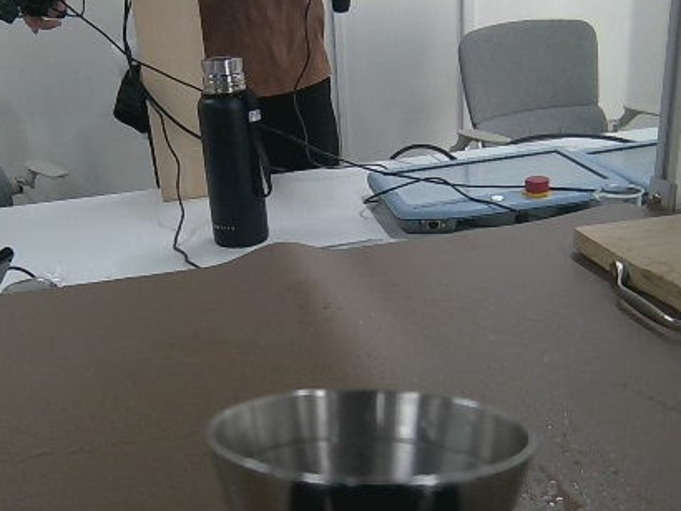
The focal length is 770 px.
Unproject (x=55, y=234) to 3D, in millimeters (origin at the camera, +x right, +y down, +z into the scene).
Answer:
(-399, -29, 1064)

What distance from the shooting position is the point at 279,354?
1.496ft

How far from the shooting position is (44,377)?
44.5 cm

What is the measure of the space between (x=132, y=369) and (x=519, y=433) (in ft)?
0.882

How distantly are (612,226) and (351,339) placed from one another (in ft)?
0.754

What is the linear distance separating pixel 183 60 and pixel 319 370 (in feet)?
2.600

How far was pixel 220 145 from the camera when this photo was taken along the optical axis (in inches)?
36.05

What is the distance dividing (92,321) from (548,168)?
73.5cm

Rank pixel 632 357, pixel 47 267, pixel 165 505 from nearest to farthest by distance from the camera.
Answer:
pixel 165 505 < pixel 632 357 < pixel 47 267

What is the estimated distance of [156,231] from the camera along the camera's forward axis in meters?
1.041

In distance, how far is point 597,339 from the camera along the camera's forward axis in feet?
1.484

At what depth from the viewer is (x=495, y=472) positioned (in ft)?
0.639

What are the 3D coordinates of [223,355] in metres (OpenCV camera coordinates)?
(-0.070, 0.060, 0.458)

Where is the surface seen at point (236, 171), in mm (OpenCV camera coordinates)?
(-125, -101, 926)

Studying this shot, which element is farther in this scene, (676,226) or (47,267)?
(47,267)

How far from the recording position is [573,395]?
39.5cm

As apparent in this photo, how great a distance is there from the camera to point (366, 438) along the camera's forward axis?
23.9 centimetres

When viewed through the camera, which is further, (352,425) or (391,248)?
(391,248)

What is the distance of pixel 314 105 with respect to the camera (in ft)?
4.969

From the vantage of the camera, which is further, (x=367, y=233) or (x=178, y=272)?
(x=367, y=233)

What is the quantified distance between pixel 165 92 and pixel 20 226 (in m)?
0.289

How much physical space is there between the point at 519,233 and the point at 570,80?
178.8cm

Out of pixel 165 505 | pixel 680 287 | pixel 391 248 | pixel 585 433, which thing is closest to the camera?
pixel 165 505
